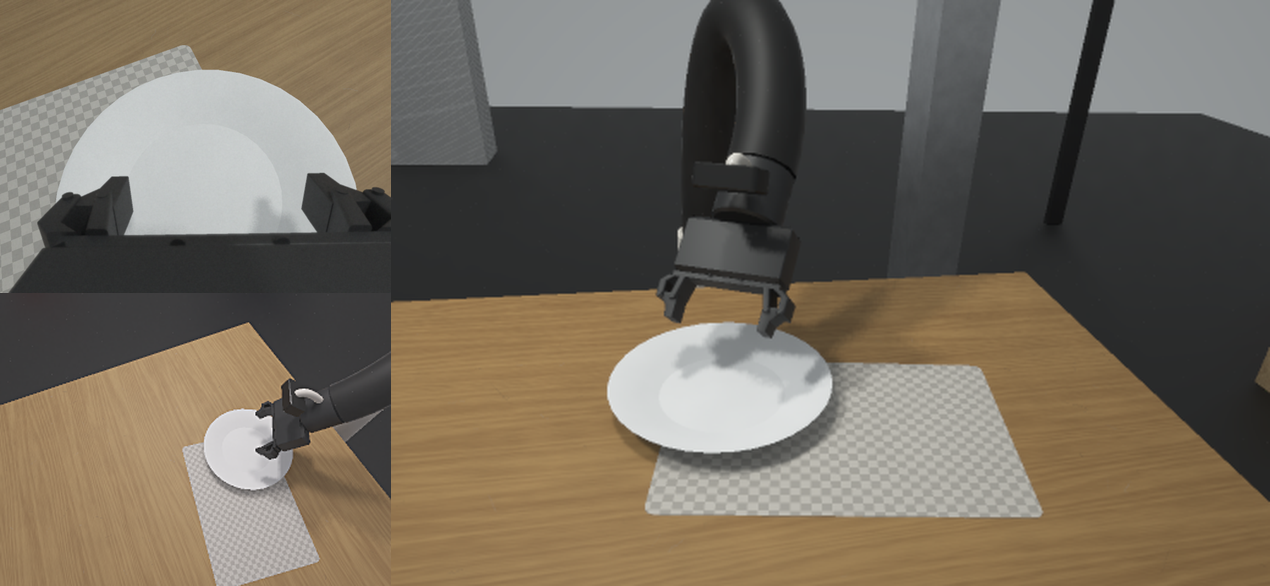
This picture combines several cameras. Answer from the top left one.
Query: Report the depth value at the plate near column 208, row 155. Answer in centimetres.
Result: The plate near column 208, row 155 sits about 20.9cm away.
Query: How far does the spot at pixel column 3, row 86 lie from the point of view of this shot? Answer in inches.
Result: I'd say 10.5in.
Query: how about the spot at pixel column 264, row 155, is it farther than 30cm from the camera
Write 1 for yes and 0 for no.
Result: 0
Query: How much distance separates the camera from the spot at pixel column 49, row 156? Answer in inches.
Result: 8.9in from the camera.
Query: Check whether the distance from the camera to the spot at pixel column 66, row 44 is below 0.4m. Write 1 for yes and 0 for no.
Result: 1
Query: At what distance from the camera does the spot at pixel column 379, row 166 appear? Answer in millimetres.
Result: Depth: 198mm.
